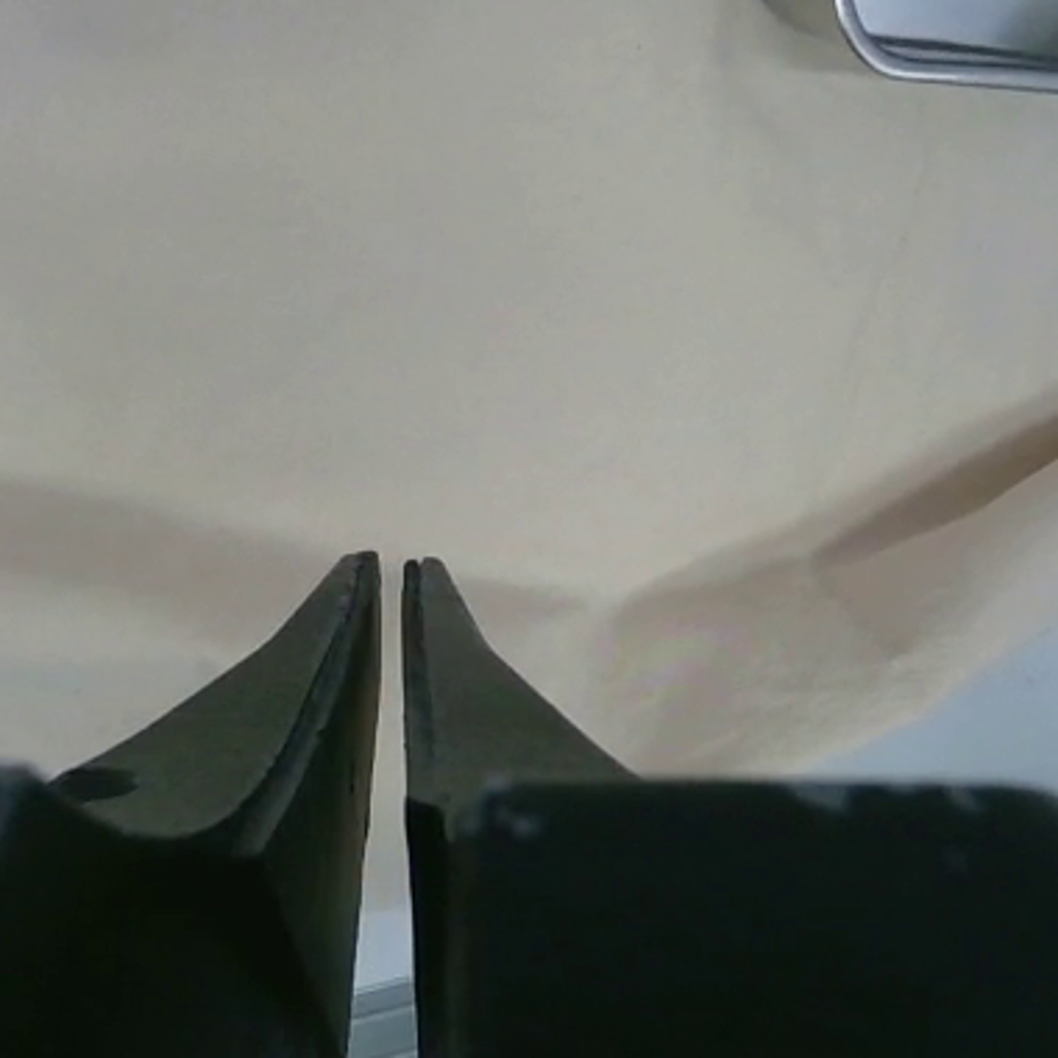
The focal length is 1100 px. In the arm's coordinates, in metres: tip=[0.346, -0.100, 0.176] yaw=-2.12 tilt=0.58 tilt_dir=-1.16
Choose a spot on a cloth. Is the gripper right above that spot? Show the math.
Cloth: at (115, 201)
Spot straight below the gripper: (211, 284)
Error right in the picture ≈ -0.021 m
Error up in the picture ≈ 0.023 m
Picture right, in the arm's axes = (cos(yaw), sin(yaw)) = (cos(-2.12), sin(-2.12)) = (-0.522, -0.853)
Picture up, in the arm's axes = (-sin(yaw), cos(yaw)) = (0.853, -0.522)
Move = error right * picture right + error up * picture up = -0.021 * (-0.522, -0.853) + 0.023 * (0.853, -0.522) = (0.031, 0.006) m
Goal = tip + move = (0.346, -0.100) + (0.031, 0.006) = (0.377, -0.094) m
Length of the move = sqrt(0.031^2 + 0.006^2) = 0.032 m
Lined up (within 0.02 m)? 0.032 >= 0.02, so no
